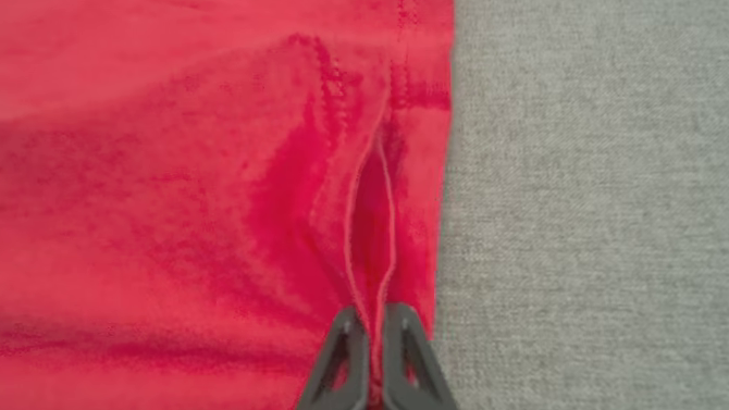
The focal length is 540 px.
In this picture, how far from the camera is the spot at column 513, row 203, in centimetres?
13.9 cm
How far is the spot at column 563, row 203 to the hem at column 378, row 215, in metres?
0.048 m
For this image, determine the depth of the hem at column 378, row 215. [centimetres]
12.8 cm
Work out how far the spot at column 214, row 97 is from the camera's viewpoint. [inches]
5.8 in
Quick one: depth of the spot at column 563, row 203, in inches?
5.4 in
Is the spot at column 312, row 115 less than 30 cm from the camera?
Yes
